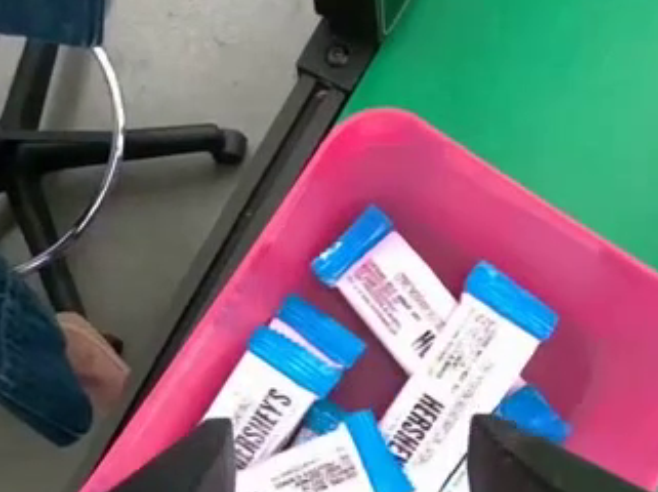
From the fingertips, how far forward (along the gripper axis) is the pink tray near (656, 347)?
Approximately 8.8 cm.

Relative to where the hand is now, is the pink tray near (656, 347) left or right?
Right for the pink tray near (656, 347).

